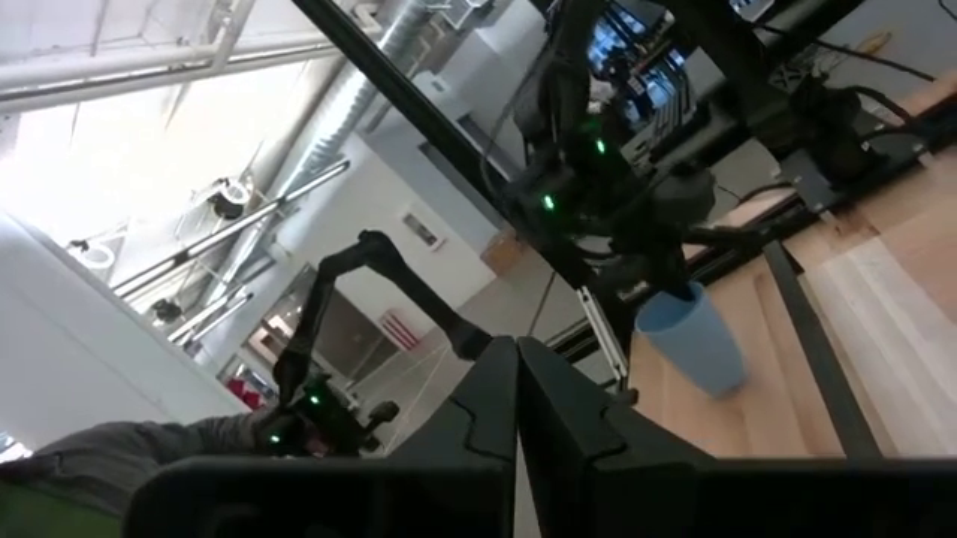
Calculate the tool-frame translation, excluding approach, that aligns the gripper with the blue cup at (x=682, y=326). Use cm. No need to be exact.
20 cm to the right, 17 cm down.
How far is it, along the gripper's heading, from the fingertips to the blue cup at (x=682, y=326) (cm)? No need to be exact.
35 cm.
